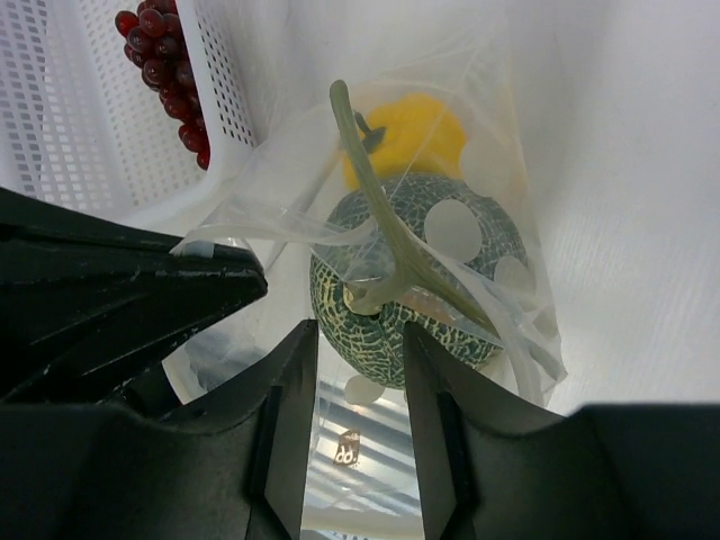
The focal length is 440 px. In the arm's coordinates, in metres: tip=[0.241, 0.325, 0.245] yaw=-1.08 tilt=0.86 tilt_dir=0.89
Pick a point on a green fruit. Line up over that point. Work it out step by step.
Green fruit: pixel (422, 282)
Where the gripper would land: (402, 310)
Gap right in the picture ~ 0.016 m
Gap up in the picture ~ 0.015 m
Picture right, in the arm's axes = (cos(yaw), sin(yaw)) = (cos(-1.08), sin(-1.08)) = (0.471, -0.882)
Picture up, in the arm's axes = (-sin(yaw), cos(yaw)) = (0.882, 0.471)
Move = gap right * picture right + gap up * picture up = 0.016 * (0.471, -0.882) + 0.015 * (0.882, 0.471) = (0.021, -0.007) m
Target = tip + move = (0.241, 0.325) + (0.021, -0.007) = (0.262, 0.318) m
Distance to move = sqrt(0.021**2 + (-0.007)**2) = 0.022 m
Lined up to begin with (within 0.02 m)? 0.022 >= 0.02, so no
